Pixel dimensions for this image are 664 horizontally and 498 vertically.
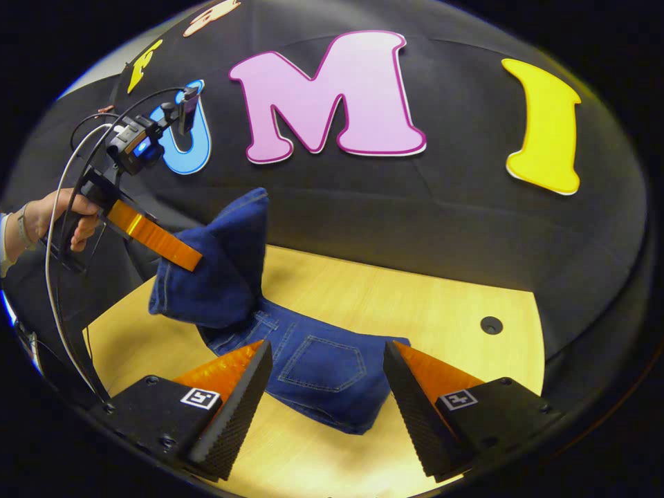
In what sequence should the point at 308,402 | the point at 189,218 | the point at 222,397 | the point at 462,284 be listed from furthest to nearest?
the point at 189,218
the point at 462,284
the point at 308,402
the point at 222,397

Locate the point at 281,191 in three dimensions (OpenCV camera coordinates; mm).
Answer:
(-121, -159, 509)

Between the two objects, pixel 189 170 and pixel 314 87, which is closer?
pixel 314 87

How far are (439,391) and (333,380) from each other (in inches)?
10.49

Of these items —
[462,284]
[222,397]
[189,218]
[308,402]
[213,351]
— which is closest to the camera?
[222,397]

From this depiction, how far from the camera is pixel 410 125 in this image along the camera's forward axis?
0.950ft

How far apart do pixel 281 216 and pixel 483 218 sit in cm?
48.3

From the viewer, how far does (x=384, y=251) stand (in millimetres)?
520

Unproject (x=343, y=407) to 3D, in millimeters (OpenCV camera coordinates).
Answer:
(21, 255, 239)

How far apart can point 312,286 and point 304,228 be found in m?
0.171

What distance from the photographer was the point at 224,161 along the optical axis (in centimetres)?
50.4

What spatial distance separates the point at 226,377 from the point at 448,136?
0.410 m

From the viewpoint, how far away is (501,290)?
41.1 centimetres

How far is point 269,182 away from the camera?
0.503m

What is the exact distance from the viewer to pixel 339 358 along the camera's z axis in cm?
32.7

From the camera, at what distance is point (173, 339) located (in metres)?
0.381

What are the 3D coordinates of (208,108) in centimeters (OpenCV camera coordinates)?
(-30.9, -41.6, 39.5)

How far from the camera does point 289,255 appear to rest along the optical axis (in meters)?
0.690

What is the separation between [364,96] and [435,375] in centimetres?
40.8

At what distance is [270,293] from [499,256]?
0.552 metres

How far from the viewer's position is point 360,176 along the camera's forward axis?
39.7 cm

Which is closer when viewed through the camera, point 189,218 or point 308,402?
point 308,402

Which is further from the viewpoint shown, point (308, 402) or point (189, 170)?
point (189, 170)
